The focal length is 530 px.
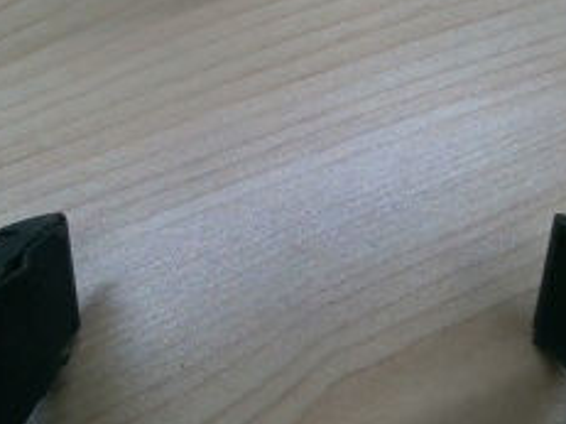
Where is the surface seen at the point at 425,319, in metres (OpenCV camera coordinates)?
(0.027, 0.020, 0.102)

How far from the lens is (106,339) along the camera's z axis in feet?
0.318

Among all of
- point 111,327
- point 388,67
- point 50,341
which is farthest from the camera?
point 388,67

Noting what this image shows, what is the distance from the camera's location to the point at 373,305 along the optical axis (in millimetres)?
103

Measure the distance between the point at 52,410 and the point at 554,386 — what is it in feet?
0.293

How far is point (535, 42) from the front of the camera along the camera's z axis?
13.7cm

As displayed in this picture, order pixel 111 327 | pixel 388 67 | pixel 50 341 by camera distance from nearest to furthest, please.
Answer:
pixel 50 341 → pixel 111 327 → pixel 388 67

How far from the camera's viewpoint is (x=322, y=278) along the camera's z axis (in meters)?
0.105

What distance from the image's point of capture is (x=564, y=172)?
0.120 meters

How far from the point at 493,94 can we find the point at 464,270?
47 millimetres

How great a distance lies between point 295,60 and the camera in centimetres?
13.0

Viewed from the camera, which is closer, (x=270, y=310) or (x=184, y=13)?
(x=270, y=310)

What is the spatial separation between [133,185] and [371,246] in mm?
51

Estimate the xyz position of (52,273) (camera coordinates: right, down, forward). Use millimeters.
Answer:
(-35, 9, 78)

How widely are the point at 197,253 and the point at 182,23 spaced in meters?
0.064

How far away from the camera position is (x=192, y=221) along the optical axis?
4.29 inches

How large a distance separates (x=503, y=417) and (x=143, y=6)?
0.124 metres

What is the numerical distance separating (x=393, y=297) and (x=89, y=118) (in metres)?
0.077

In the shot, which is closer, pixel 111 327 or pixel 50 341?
pixel 50 341

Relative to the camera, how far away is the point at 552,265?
8.7 cm

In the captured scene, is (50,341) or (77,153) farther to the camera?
(77,153)

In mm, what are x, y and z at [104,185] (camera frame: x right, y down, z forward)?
(-38, -6, 112)

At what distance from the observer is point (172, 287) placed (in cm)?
10.2
